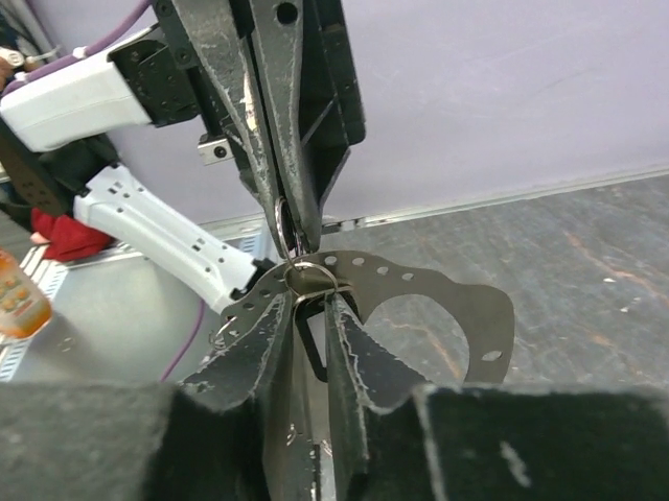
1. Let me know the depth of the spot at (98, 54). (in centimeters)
31.2
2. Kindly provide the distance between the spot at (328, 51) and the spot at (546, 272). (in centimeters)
52.4
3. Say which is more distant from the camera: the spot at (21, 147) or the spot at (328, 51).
spot at (21, 147)
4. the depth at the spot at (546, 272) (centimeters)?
61.1
